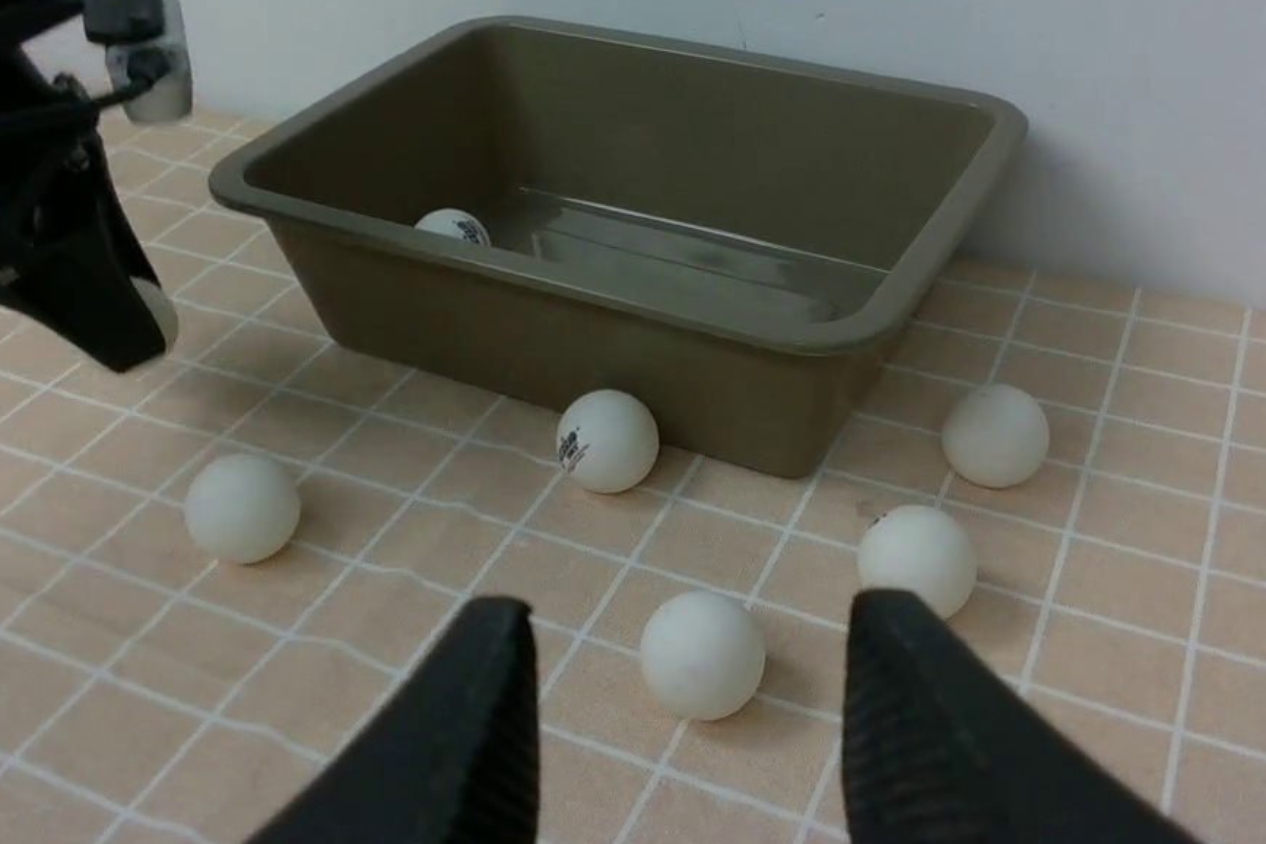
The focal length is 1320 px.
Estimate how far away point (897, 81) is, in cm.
62.5
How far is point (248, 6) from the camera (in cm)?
79.0
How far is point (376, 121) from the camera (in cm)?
64.4
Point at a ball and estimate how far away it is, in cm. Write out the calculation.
Position in the image: (706, 646)
Endpoints: (642, 637), (762, 676)
Size in pixels = sqrt((762 - 642)^2 + (676 - 637)^2) = 126 px
Physical size ≈ 4.0 cm
Depth = focal length * physical size / size in pixels = 1320 * 4.0 / 126 = 41.9 cm
